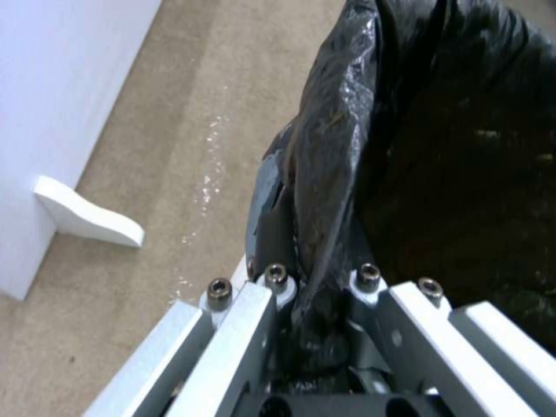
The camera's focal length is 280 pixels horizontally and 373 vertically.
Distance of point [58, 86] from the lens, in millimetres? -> 442 mm
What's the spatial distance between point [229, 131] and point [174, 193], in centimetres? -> 17.3 cm
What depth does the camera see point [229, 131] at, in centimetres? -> 66.9 cm
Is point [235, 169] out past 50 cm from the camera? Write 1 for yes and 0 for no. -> 1
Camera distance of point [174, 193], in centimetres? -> 58.1 cm
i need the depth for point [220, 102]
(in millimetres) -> 696 mm
